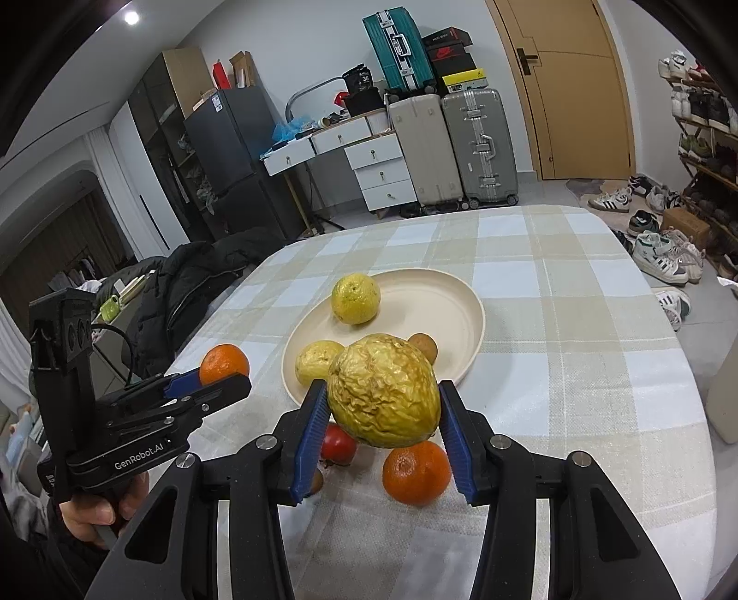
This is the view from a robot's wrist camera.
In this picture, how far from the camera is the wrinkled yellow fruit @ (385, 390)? Somewhere near 3.8 in.
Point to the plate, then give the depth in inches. (461, 319), 11.0 in
